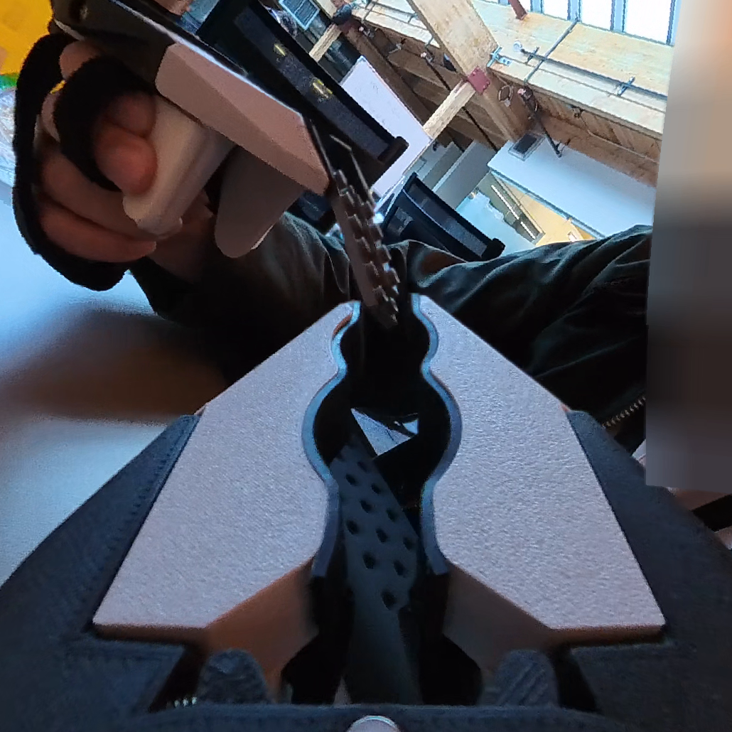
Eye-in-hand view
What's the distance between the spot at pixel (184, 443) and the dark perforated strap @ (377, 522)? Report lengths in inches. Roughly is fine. Approx. 10 inches.
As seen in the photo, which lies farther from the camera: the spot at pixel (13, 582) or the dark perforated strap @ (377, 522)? The dark perforated strap @ (377, 522).
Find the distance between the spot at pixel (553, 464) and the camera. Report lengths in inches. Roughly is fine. Approx. 3 inches.
